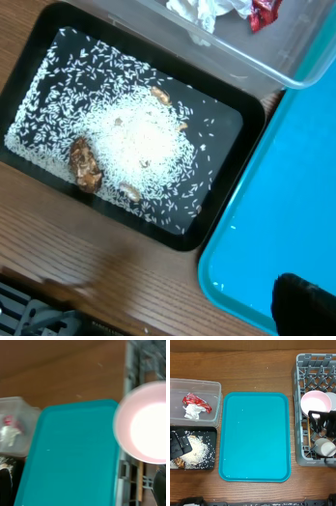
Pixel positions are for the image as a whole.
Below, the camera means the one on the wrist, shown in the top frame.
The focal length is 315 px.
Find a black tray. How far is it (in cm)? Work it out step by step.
Position in the image: (238, 114)
Edge pixels: (12, 71), (236, 183)
Size in the image = sqrt((236 - 12)^2 + (183 - 71)^2) = 250 px
True size: about 28.4 cm
Depth = focal length * true size / size in the image = 315 * 28.4 / 250 = 35.8 cm
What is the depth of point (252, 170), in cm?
37.0
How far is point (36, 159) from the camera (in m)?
0.381
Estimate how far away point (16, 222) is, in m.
0.384
